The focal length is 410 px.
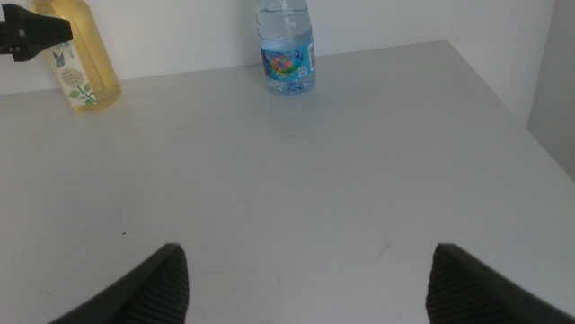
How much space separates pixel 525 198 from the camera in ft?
1.059

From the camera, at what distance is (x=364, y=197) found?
0.345 meters

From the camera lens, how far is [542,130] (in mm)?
658

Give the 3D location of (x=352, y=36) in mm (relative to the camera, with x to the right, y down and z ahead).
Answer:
(95, -182, 596)

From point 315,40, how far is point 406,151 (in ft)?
0.904

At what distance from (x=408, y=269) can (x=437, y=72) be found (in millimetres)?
322

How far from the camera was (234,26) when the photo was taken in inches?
23.06

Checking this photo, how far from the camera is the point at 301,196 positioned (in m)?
0.356

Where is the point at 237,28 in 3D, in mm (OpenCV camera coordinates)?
(-72, -191, 587)

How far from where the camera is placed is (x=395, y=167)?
0.373m

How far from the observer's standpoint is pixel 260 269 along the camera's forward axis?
0.973 feet

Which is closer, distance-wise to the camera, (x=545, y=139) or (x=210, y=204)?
(x=210, y=204)

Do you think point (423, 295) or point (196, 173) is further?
point (196, 173)

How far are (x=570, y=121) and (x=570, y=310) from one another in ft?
1.458

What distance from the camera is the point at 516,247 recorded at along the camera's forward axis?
286mm

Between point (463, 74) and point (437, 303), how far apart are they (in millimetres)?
458

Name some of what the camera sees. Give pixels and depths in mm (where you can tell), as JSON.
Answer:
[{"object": "water bottle", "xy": [287, 54]}, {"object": "tea bottle", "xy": [85, 62], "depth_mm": 527}]
